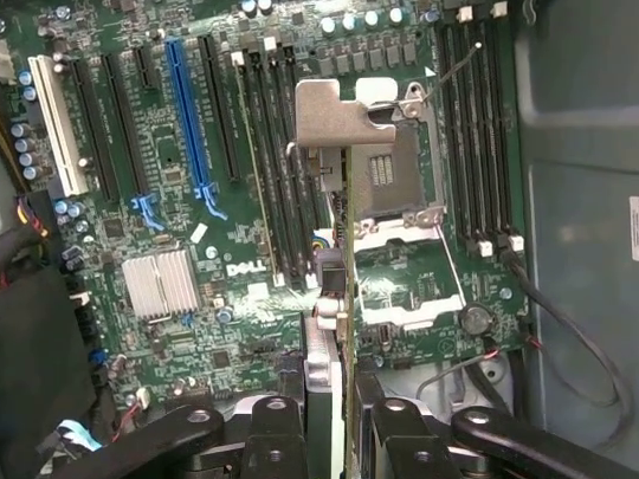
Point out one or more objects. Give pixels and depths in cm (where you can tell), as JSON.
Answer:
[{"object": "CPU socket", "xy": [395, 170], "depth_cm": 30.5}, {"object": "gpu", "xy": [328, 296]}]

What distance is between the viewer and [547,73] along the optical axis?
271mm

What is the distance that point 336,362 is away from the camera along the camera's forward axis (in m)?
0.137

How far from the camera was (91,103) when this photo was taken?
285 millimetres

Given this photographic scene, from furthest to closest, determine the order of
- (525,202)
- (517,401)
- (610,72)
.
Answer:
(517,401)
(525,202)
(610,72)

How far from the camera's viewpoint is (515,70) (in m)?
0.299

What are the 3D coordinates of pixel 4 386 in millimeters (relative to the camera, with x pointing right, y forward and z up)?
(-156, 223, -73)

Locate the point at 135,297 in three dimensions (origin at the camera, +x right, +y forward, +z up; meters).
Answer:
(-0.123, 0.307, -0.039)

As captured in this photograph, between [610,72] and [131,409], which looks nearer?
[610,72]

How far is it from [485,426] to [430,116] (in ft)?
0.763

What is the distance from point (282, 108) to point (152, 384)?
0.217m

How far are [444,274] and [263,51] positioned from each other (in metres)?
0.189

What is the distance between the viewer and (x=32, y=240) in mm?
251

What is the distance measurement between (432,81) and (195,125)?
15.2 cm

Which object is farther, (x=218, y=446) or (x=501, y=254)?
(x=501, y=254)

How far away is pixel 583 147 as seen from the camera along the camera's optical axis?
9.67 inches

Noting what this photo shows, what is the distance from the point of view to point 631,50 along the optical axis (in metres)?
0.202

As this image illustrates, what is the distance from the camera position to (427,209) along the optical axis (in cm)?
31.1
